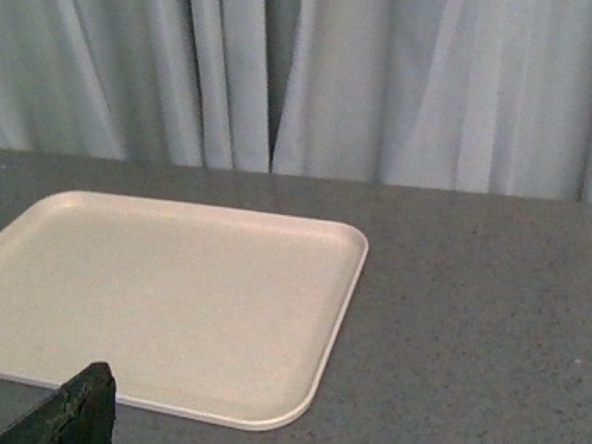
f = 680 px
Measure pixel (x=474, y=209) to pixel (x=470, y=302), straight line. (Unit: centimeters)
My estimate is 14.7 centimeters.
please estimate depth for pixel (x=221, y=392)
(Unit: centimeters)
I'd estimate 43.3 centimeters.
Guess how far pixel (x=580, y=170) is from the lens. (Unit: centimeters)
61.5 centimeters from the camera.
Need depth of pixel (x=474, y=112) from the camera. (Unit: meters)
I'd estimate 0.583 meters.
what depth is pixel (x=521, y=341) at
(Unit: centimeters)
Pixel (x=521, y=341) sits about 45.8 centimeters away.
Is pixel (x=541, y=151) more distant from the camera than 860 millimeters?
Nope.
